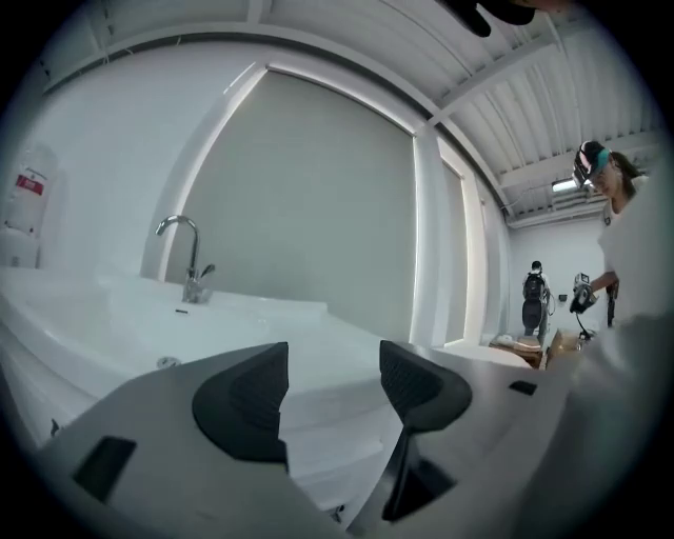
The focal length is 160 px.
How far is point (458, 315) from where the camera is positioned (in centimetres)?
142.5

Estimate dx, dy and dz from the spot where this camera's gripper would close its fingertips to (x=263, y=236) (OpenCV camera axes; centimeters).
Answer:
(-36.8, -20.9, 62.3)

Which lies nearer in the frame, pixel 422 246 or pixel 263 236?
pixel 263 236

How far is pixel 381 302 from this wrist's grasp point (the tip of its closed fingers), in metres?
0.954

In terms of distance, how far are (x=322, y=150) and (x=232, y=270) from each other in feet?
2.925

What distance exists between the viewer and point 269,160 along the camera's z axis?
2.450 ft

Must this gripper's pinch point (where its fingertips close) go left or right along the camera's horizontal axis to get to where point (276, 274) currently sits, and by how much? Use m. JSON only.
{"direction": "left", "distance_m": 0.306}

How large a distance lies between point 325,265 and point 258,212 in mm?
447

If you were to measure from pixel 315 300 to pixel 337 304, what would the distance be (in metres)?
0.132

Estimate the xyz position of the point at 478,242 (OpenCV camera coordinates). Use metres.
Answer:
(1.662, -0.298, 1.500)

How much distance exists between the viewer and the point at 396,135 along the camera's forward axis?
119.9cm

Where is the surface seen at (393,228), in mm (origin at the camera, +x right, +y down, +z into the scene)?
(398, -278, 1078)

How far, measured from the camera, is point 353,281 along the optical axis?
0.924 metres

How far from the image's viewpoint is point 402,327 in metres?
1.080

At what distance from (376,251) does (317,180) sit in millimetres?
566

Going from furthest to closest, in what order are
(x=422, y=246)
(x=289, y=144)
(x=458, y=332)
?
(x=458, y=332)
(x=422, y=246)
(x=289, y=144)

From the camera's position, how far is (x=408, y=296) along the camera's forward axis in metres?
1.109

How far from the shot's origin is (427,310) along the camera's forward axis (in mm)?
1043

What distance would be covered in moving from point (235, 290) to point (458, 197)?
239.8 centimetres

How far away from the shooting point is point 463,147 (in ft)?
4.595

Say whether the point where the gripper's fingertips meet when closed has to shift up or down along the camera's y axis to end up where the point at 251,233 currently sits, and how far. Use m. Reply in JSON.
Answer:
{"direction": "up", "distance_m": 0.222}

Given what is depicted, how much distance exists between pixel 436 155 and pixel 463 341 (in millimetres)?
1985

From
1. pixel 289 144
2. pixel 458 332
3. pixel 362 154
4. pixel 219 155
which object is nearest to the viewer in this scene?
pixel 219 155

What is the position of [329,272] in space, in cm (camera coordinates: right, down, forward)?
(-4.5, 2.3, 86.5)

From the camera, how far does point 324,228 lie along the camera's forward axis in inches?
34.11

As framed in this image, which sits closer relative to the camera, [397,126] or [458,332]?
[397,126]

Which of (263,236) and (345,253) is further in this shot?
(345,253)
